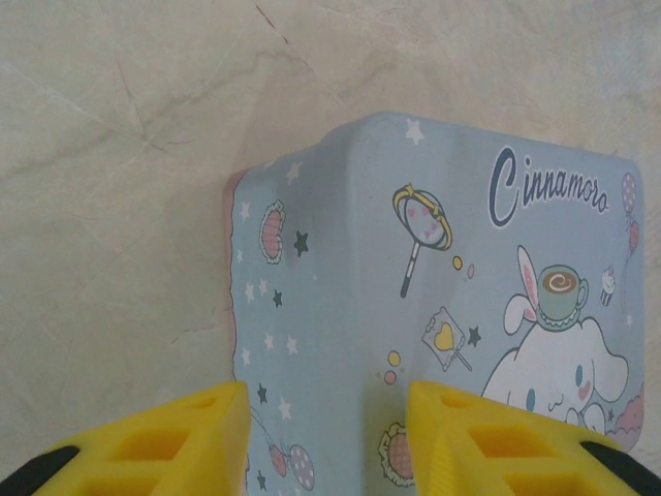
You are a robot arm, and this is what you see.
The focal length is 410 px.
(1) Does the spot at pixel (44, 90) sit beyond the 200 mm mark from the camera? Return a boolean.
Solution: false
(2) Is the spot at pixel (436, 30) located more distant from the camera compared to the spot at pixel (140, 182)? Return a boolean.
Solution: true
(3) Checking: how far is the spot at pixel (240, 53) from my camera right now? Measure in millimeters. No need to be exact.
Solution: about 149 mm
